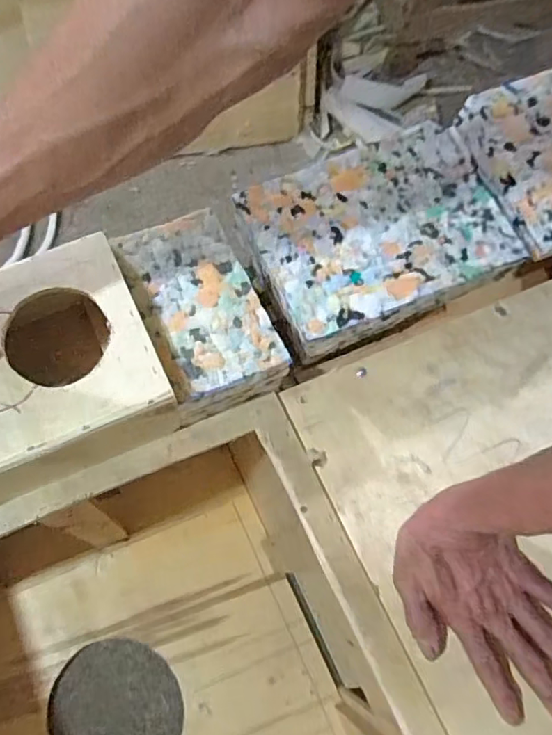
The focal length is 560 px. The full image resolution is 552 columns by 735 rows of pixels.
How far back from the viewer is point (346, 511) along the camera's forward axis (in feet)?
1.688

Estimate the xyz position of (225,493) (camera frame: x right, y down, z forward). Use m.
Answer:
(-0.092, 0.214, 0.938)

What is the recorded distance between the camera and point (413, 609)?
0.481 m

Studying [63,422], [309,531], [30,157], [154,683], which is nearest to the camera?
[30,157]

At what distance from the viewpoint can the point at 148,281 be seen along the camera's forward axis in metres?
0.490

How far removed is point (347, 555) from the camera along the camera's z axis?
499mm

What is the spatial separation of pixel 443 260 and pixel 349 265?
0.082m

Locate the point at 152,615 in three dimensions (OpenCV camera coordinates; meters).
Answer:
(-0.203, 0.401, 0.864)

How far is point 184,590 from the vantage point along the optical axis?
88.7 cm

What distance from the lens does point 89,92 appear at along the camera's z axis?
0.846ft

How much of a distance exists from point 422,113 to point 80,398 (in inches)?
46.35

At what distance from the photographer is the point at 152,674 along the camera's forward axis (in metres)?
0.842

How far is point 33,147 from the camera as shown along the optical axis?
0.895ft

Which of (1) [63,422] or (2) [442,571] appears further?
(2) [442,571]

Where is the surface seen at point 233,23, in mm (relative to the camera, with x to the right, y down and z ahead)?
(-21, -148, 246)

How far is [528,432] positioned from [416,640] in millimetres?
219

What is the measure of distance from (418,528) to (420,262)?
0.232 meters

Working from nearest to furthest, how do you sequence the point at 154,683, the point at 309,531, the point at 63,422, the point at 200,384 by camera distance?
the point at 63,422 → the point at 200,384 → the point at 309,531 → the point at 154,683

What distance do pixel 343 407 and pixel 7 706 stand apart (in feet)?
2.360

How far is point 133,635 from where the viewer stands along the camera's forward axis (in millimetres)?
851

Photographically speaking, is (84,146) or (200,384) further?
(200,384)

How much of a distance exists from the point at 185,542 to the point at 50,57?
2.589 ft

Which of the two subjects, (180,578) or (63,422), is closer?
(63,422)
